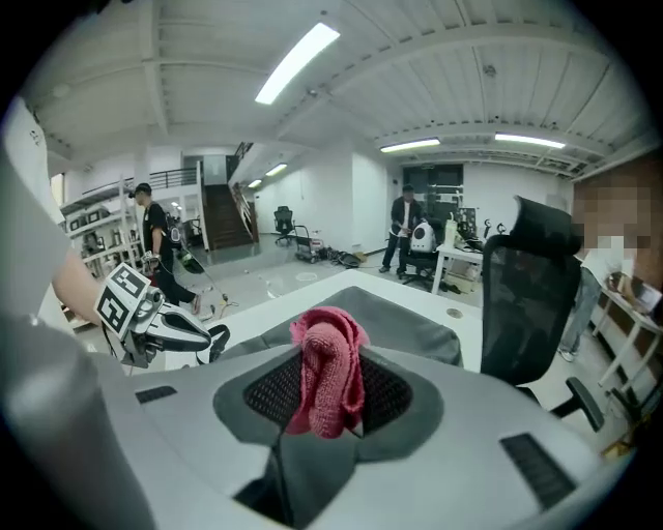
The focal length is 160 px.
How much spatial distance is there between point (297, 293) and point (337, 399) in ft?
1.75

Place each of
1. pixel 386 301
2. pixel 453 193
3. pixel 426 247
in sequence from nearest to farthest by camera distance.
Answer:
pixel 386 301 < pixel 426 247 < pixel 453 193

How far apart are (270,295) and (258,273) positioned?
1.01 meters

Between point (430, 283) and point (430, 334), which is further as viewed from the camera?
point (430, 283)

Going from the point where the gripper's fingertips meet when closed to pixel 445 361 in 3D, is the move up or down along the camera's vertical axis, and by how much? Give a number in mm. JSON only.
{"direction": "down", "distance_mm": 99}

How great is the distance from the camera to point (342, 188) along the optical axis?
322.0 cm

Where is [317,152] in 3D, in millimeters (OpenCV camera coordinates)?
(-315, -2927, 3408)

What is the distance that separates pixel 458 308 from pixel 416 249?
191.7cm

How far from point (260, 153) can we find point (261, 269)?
116.53 inches

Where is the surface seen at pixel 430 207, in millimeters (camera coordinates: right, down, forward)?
(3035, -1855, 4088)

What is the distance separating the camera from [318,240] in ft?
11.94

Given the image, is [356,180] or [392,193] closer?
[356,180]

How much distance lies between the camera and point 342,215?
11.129 ft

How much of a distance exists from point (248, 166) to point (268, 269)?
10.938 feet

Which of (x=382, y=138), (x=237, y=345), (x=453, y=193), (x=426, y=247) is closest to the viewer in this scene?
(x=237, y=345)

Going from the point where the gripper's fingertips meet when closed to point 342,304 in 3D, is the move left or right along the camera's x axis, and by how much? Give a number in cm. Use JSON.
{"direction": "right", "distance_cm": 3.4}

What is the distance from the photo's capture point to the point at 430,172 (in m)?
3.77

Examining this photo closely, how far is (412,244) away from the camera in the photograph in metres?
2.15

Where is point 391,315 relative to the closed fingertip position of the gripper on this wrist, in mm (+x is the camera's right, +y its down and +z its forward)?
(131, 42, 194)

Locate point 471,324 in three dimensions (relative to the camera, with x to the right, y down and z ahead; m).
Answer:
(0.424, 0.167, 0.358)

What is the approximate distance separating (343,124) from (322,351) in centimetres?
370.9

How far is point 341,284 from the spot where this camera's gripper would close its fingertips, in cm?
55.6

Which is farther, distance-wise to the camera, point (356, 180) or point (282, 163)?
point (282, 163)

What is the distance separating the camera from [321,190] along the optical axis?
11.972 feet

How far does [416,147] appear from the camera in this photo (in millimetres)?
2980

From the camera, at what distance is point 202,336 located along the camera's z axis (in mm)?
205

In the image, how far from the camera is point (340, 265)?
3.26m
